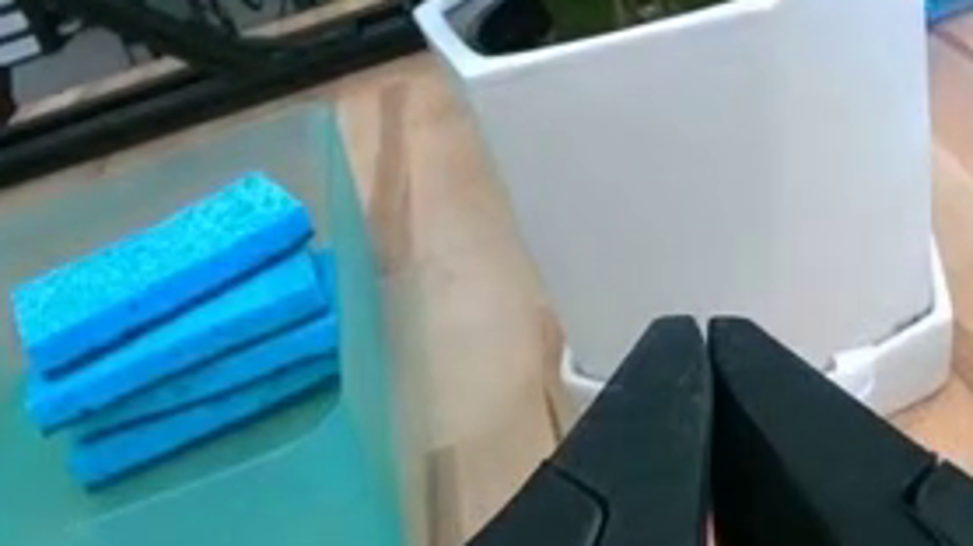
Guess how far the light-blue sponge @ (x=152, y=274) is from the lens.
About 40.9 centimetres.
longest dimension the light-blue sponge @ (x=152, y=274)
Best guess, 10.4 centimetres.
